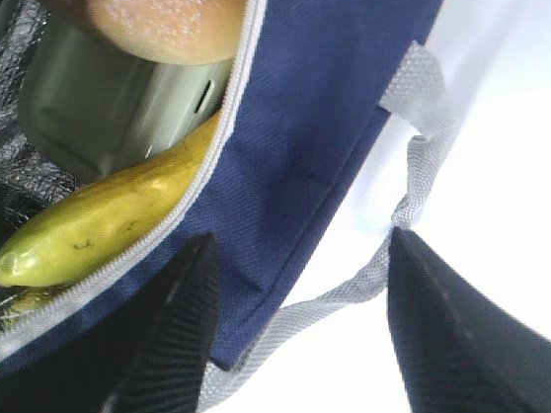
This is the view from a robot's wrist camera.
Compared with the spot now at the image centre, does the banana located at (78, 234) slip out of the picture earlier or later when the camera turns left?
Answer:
later
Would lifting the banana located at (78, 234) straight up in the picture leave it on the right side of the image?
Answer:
no
